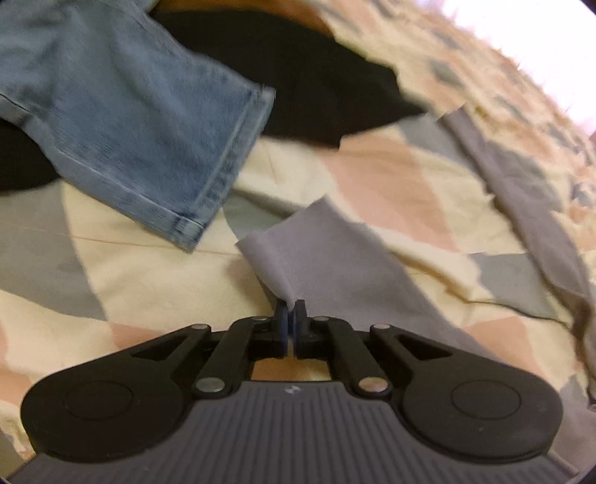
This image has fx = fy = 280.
what depth is the quilt at (372, 167) at
In cm, please.
Answer: 28.6 centimetres
Tell me the distance from the camera to point (216, 240). In cm, please.
Answer: 21.0 centimetres
Please tell me the depth of point (287, 175) as seen from the camera. In cm, please.
Answer: 24.5 centimetres
camera to the black garment at (298, 75) distance pls
In cm, please.
Answer: 27.9 centimetres
What's the z-distance of point (471, 216) from the camera? In cm, please.
Answer: 29.2 centimetres
how much farther is point (462, 106) compared to point (250, 281)
In cm, please.
Answer: 20.8 centimetres
